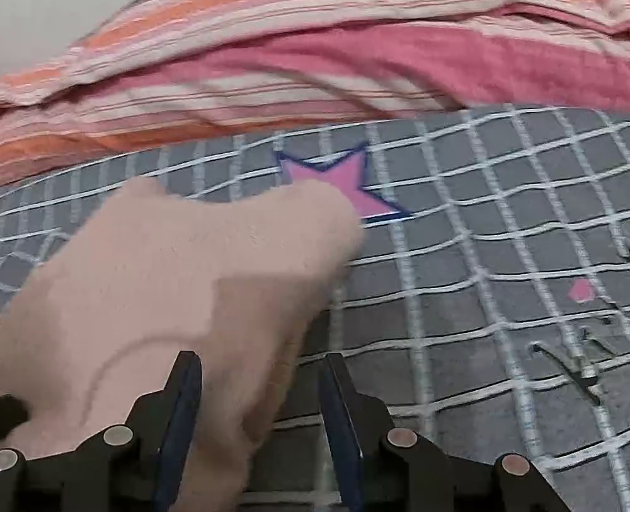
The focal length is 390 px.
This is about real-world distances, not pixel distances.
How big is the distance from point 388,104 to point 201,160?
0.624 ft

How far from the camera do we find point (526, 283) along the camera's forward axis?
0.670 ft

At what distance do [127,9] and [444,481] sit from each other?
0.605 meters

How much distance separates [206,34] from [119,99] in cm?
14.2

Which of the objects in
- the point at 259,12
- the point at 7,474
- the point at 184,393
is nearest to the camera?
the point at 7,474

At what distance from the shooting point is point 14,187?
422mm

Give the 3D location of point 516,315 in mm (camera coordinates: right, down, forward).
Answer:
(107, 30, 183)

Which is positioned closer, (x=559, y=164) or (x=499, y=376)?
(x=499, y=376)

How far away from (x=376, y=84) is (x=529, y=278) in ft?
0.739

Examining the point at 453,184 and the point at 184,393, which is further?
the point at 453,184

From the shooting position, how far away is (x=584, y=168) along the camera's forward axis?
24.6 cm

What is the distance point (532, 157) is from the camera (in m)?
0.269

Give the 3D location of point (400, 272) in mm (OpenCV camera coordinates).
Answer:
(53, 10, 234)

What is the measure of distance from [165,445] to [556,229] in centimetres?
25.9

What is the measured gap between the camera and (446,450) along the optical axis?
5.22 inches

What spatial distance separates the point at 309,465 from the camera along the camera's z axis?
13.9 centimetres

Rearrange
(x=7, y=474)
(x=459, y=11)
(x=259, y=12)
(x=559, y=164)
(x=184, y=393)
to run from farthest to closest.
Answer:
(x=259, y=12) > (x=459, y=11) > (x=559, y=164) > (x=184, y=393) > (x=7, y=474)

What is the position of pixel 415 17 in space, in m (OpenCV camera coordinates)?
(0.102, -0.222, 0.308)

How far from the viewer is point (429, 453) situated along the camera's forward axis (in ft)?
0.244

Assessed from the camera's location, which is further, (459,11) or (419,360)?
(459,11)

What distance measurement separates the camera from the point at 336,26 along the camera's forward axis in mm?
323

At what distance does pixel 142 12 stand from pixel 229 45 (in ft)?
0.558

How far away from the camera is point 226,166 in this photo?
1.155ft
